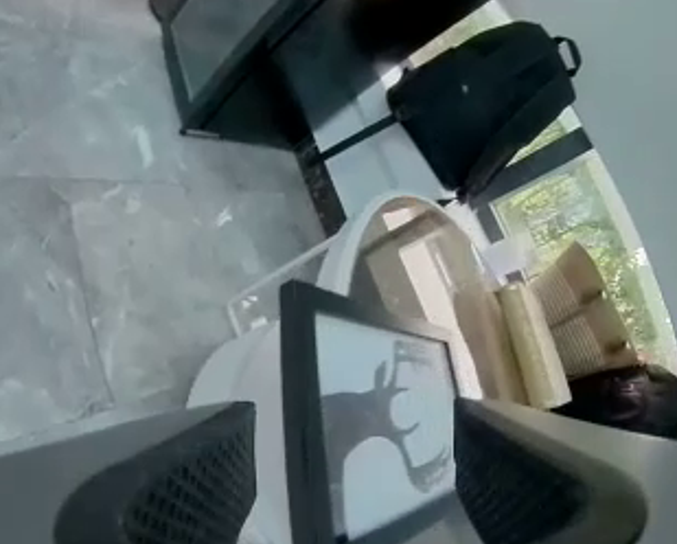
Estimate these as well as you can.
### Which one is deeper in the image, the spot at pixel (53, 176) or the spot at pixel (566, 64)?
The spot at pixel (566, 64).

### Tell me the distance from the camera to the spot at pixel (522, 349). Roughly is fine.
About 522 millimeters from the camera.

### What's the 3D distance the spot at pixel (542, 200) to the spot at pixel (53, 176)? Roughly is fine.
Roughly 1296 millimeters.

